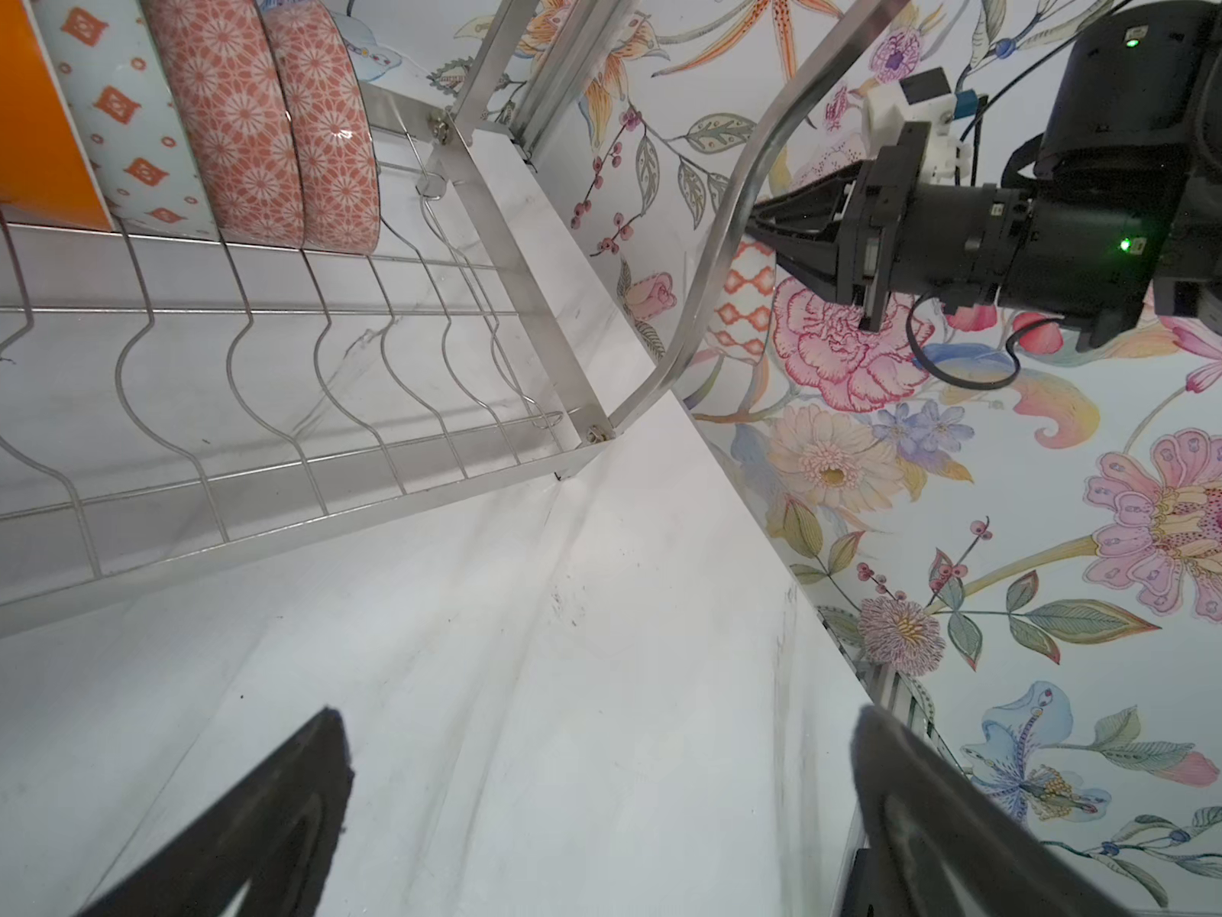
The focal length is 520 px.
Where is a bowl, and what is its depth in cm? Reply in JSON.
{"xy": [98, 43], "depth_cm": 18.5}
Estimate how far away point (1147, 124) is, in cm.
23.1
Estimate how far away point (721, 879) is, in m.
0.322
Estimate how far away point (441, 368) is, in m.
0.373
